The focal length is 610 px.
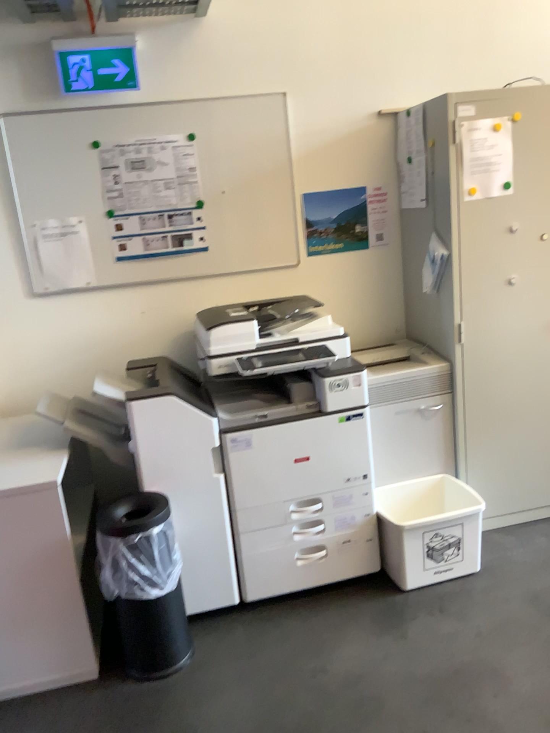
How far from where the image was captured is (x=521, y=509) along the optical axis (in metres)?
2.84

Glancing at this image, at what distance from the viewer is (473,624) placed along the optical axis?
2.22 meters

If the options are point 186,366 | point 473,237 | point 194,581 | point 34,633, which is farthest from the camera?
point 186,366

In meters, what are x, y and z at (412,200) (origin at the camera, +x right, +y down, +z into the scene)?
(0.61, -0.70, 2.68)

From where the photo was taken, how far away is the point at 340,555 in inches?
97.5

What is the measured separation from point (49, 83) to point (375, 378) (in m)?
1.79

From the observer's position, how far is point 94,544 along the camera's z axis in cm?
208

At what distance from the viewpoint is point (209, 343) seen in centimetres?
236

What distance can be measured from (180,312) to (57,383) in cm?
64

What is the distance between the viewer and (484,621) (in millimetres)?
2229

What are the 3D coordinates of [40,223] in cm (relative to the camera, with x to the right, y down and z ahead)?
(-99, -57, 257)

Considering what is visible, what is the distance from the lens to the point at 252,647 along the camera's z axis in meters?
2.23

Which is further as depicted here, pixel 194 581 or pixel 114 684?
pixel 194 581

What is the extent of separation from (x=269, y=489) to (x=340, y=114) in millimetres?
1697

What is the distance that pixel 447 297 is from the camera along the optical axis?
8.25ft

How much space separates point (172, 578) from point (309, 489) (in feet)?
1.98

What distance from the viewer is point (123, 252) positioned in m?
2.68

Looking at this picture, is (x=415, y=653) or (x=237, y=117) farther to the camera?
(x=237, y=117)

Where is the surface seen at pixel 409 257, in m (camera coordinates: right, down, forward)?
(0.63, -0.47, 2.84)

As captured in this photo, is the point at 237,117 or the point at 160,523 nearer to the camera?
the point at 160,523

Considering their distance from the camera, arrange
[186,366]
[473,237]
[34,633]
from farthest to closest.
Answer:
[186,366] > [473,237] > [34,633]

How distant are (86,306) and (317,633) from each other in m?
1.67

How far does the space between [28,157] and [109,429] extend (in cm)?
117
